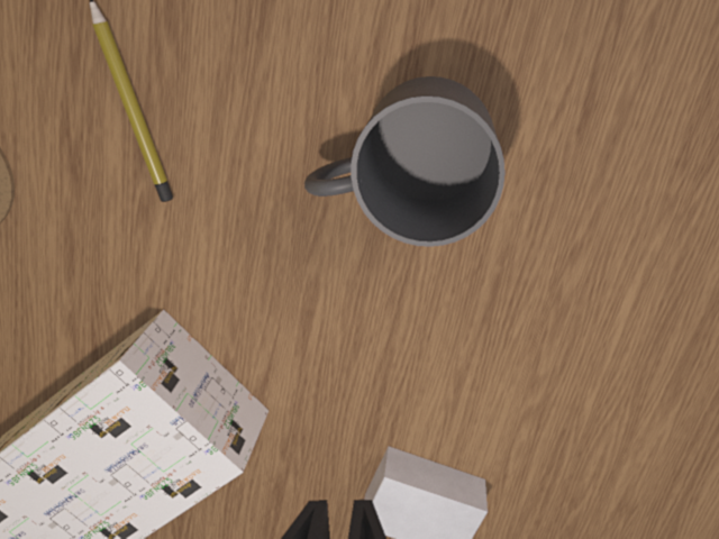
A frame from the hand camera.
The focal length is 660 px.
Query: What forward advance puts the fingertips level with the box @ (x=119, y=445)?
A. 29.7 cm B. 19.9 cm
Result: A
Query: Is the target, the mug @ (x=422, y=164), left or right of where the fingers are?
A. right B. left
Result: A
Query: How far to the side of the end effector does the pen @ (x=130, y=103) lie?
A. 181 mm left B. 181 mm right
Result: A
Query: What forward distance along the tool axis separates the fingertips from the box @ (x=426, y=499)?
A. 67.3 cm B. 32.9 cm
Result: B
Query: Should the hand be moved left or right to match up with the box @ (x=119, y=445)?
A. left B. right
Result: A
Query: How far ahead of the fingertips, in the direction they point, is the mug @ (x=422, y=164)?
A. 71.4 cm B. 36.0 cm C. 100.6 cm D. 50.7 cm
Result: B
